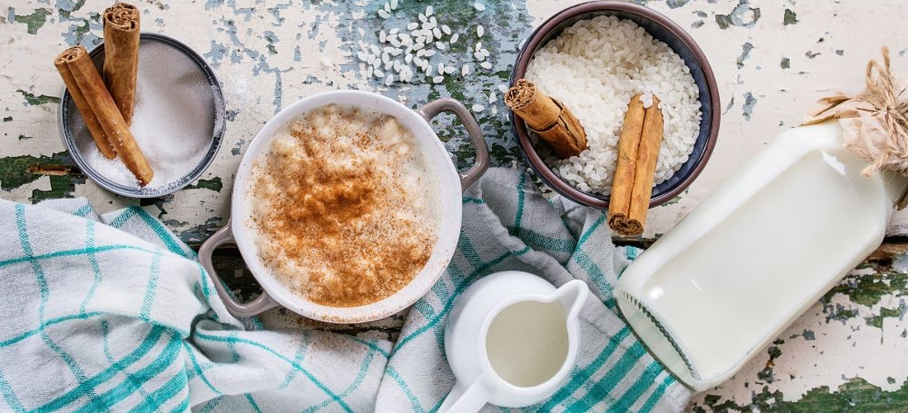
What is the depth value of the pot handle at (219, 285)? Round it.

77 centimetres

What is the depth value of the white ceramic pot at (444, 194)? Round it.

78 centimetres

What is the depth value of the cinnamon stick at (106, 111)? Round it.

75 centimetres

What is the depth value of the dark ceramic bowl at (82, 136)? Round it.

77 centimetres

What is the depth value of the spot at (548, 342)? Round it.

79 centimetres

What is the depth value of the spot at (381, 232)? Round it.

77 centimetres

